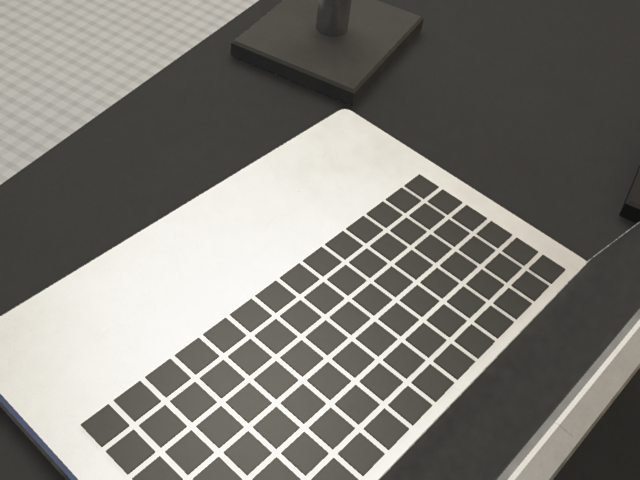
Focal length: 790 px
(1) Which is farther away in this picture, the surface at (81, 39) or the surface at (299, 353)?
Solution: surface at (81, 39)
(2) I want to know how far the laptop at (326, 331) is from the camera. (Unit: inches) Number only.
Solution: 16.6
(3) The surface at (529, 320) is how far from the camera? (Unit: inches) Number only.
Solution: 17.4
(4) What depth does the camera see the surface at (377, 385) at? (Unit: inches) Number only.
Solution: 15.8
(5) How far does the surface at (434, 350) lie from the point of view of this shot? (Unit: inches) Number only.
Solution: 16.5
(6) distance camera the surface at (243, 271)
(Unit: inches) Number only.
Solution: 17.5
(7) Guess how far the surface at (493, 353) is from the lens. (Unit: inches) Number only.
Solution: 16.7
